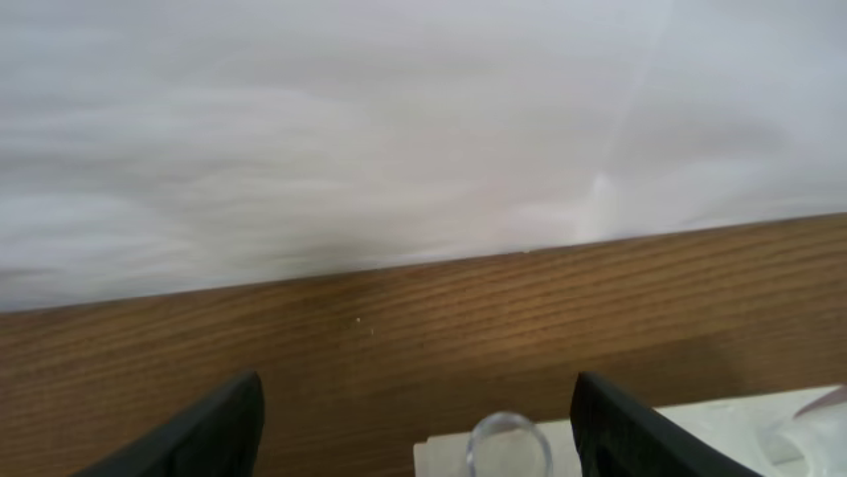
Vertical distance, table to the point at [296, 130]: 10.8 centimetres
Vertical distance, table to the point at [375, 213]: 4.9 centimetres
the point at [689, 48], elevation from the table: 13.3 centimetres
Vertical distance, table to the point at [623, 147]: 7.8 centimetres
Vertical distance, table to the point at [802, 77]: 11.1 centimetres
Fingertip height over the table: 12.5 centimetres
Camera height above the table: 22.0 centimetres
